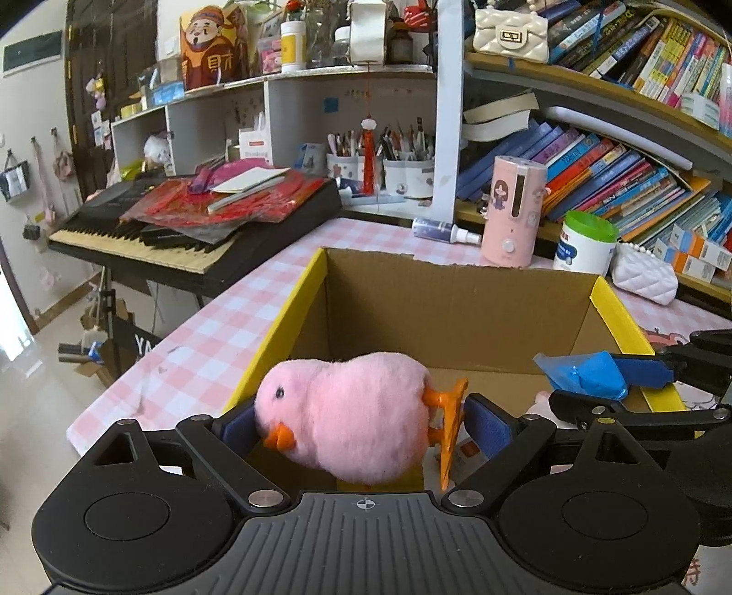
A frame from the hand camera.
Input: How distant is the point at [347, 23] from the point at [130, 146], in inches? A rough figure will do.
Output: I get 37 inches.
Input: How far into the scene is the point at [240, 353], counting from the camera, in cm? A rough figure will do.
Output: Around 34 centimeters.
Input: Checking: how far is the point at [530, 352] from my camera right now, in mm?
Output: Depth: 293 millimeters.
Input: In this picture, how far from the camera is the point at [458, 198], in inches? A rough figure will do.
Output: Roughly 25 inches.
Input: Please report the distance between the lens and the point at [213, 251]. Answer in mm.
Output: It's about 503 millimeters away.
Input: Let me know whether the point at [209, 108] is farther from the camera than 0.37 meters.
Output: Yes
